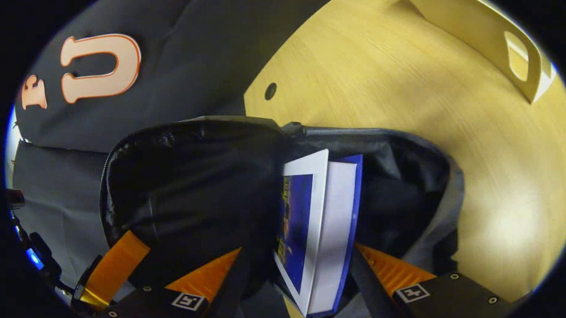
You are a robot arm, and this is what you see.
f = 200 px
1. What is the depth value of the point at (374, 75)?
26 cm
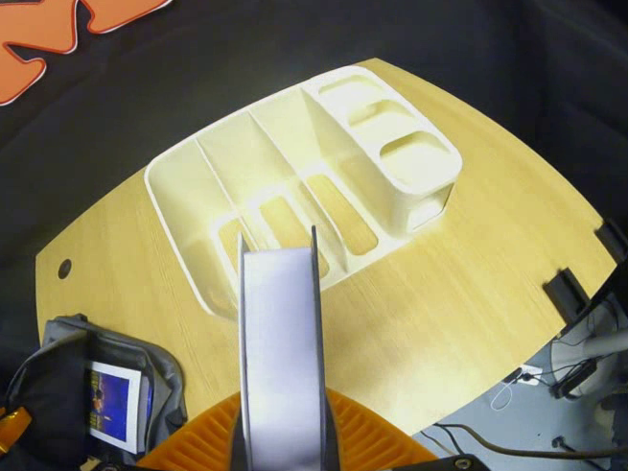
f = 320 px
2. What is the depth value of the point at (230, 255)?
47 cm
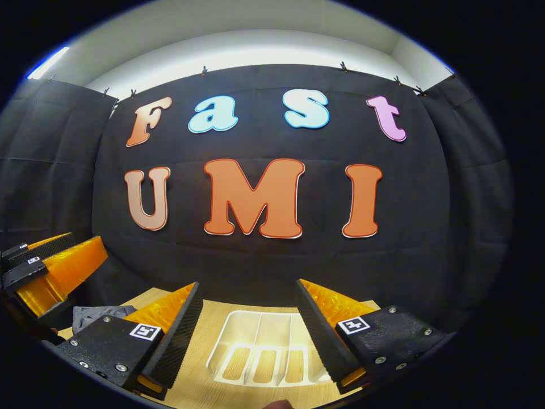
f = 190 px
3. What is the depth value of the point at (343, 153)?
62 cm
